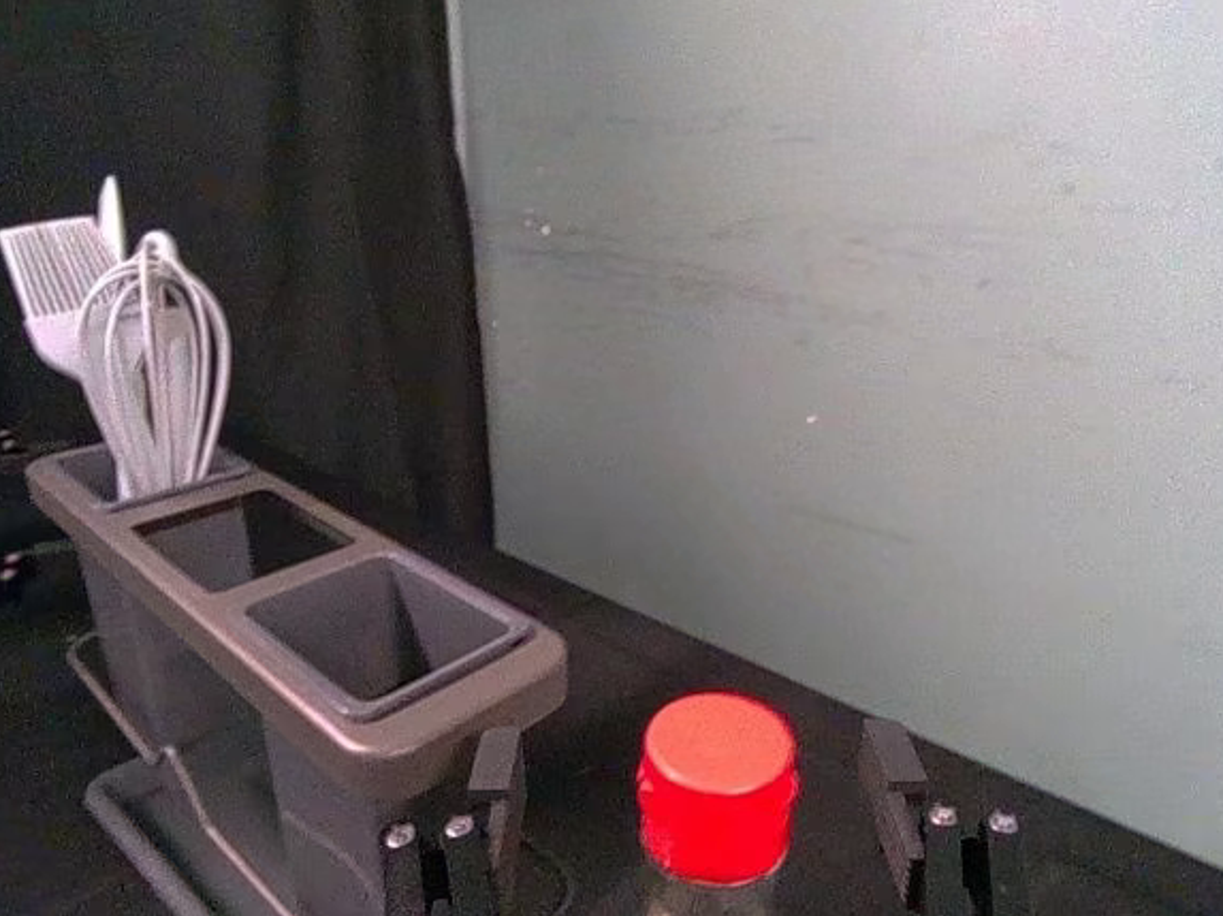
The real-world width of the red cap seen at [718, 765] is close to 3.0 cm.
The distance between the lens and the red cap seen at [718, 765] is 15.4 cm.
